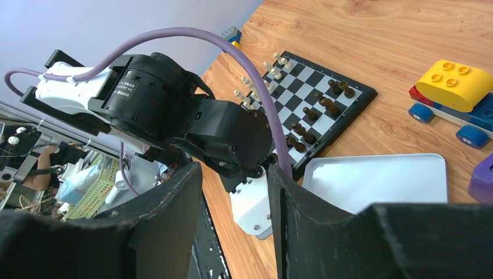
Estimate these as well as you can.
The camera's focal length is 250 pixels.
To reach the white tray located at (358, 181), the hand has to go right.
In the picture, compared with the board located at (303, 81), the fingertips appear lower.
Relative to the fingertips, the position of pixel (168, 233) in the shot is lower.
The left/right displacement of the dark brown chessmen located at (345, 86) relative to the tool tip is 174 millimetres right.
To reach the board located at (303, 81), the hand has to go right.
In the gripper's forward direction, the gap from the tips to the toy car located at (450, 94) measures 121 millimetres.
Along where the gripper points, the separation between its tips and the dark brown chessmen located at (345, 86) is 251 millimetres.
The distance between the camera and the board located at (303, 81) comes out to 519 millimetres.
